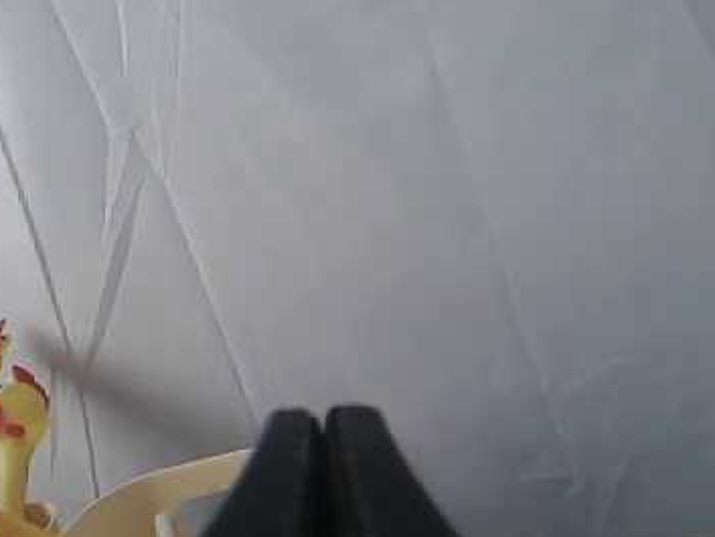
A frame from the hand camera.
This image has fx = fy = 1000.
true distance the spot at (27, 177) to the spot at (353, 307) = 296 mm.
the spot at (604, 491) camera distance = 860 mm.
measured depth of the spot at (685, 284) = 799 mm.
est. distance the spot at (428, 71) to the spot at (685, 284) = 262 mm.
estimated depth of the spot at (191, 236) = 831 mm.
